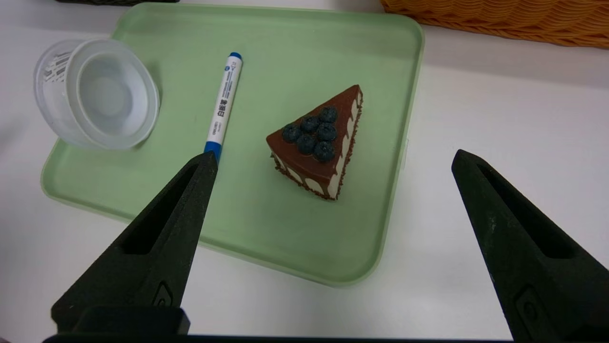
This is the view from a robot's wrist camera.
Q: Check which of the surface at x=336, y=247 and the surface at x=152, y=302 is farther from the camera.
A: The surface at x=336, y=247 is the farther one.
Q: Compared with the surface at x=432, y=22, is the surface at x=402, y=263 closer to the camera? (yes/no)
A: Yes
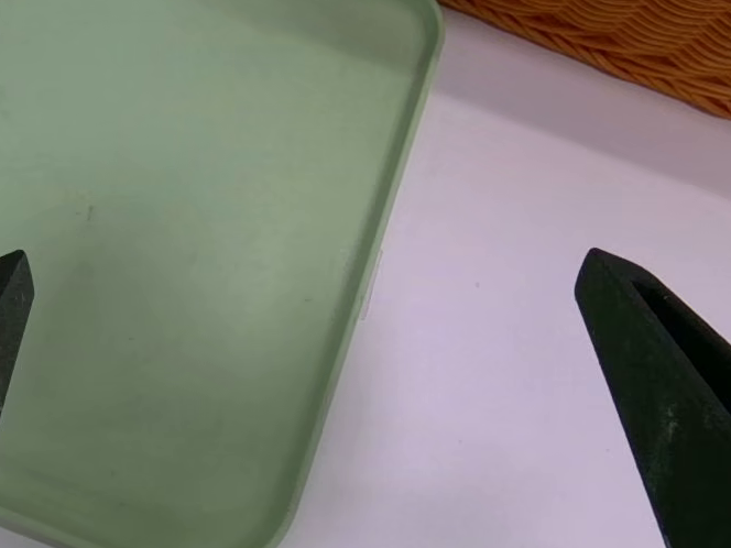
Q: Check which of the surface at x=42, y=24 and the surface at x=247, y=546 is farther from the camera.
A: The surface at x=42, y=24 is the farther one.
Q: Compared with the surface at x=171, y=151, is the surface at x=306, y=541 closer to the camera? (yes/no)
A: Yes
